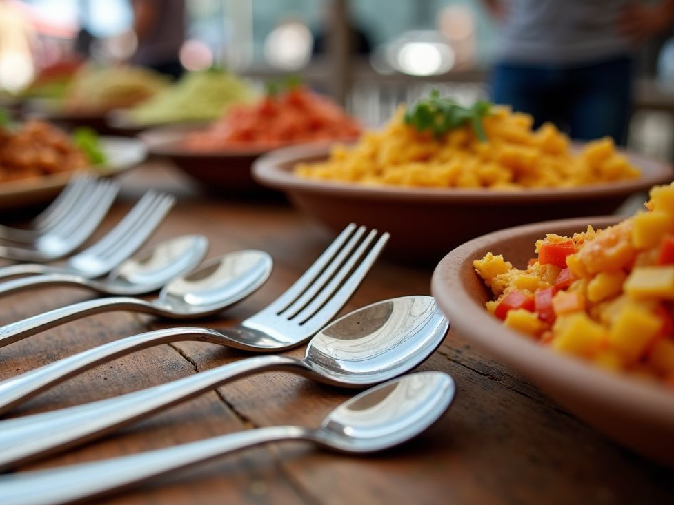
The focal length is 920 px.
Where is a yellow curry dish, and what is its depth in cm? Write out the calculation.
Pixel: (470, 153)
Endpoints: (301, 164), (640, 172)
Size in pixels = √((640 − 301)² + (172 − 164)²) = 339 px
True size ≈ 17.2 cm
Distance = focal length × true size ÷ size in pixels = 920 × 17.2 ÷ 339 = 46.7 cm
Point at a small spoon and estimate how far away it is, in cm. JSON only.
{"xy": [55, 430], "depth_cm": 28.1}
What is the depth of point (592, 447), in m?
0.286
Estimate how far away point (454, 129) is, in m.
0.467
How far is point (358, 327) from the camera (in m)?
0.343
